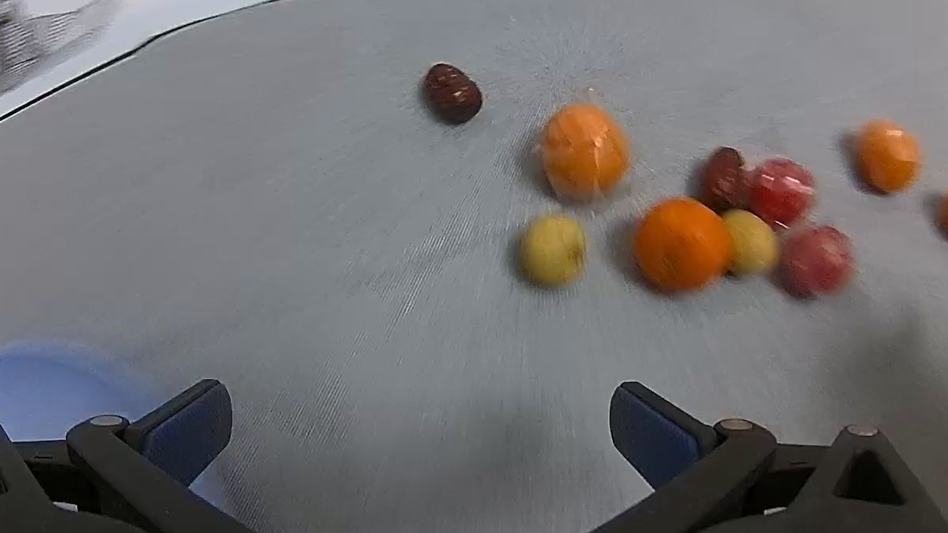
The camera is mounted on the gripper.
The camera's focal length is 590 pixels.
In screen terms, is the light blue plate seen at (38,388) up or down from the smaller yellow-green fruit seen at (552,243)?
down

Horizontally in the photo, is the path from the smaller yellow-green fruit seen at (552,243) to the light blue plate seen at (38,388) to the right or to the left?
left

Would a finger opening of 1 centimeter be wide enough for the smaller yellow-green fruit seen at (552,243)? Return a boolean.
False

